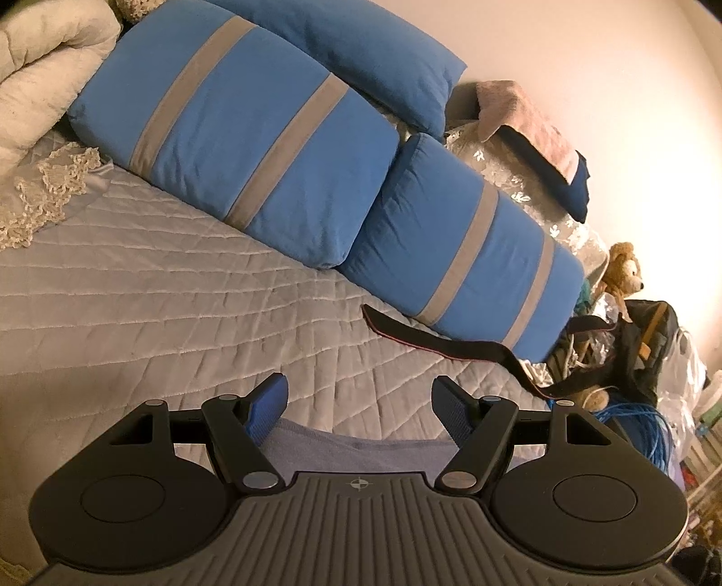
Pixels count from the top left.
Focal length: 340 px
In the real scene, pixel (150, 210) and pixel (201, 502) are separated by 493 mm, point to point.
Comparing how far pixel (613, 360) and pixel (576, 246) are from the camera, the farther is pixel (576, 246).
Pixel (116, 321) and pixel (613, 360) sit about 1012 mm from each other.
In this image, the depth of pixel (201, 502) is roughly 51 mm.
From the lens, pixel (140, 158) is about 420 mm away.
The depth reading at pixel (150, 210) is 417 mm.
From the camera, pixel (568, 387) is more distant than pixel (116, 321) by 455 mm.
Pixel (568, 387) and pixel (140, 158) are 1022 mm apart.
